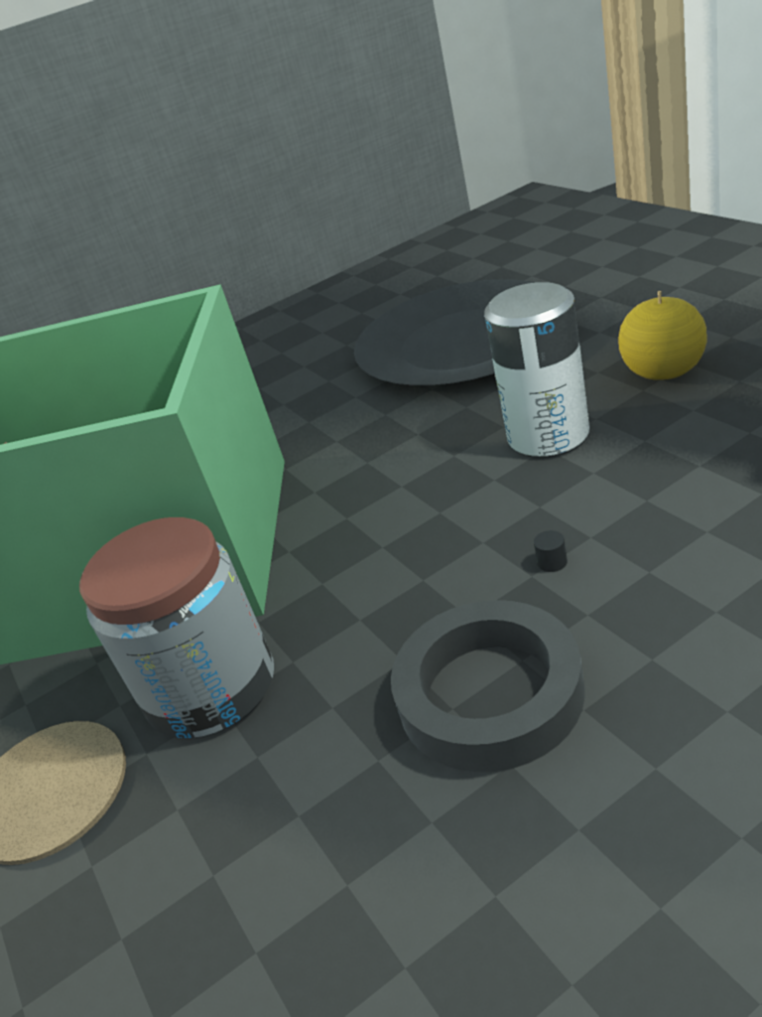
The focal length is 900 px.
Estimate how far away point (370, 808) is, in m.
0.487
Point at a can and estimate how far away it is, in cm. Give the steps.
Position in the image: (539, 368)
Edge pixels: (525, 284), (554, 456)
Size in the image = sqrt((554 - 525)^2 + (456 - 284)^2) = 174 px
True size: about 13.4 cm
Distance = focal length * true size / size in the image = 900 * 13.4 / 174 = 69.3 cm
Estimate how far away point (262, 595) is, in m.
0.645
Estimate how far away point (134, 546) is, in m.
0.538
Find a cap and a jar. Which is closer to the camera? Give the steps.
Cap: pixel (551, 551), depth: about 59.2 cm
Jar: pixel (178, 627), depth: about 50.3 cm
Depths: 50.3 < 59.2
Answer: jar
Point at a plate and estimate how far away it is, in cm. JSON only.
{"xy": [433, 336], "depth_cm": 92.1}
